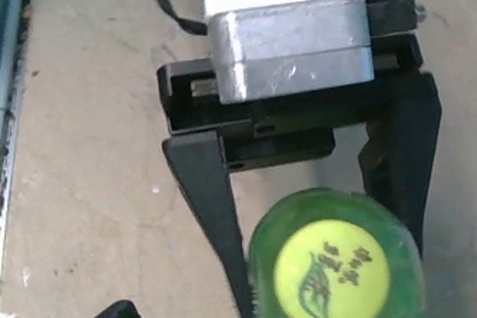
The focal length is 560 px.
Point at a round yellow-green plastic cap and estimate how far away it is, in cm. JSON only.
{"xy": [331, 275], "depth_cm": 14.0}
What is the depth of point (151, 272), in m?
0.357
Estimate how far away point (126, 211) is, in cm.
37.3
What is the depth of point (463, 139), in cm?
48.4
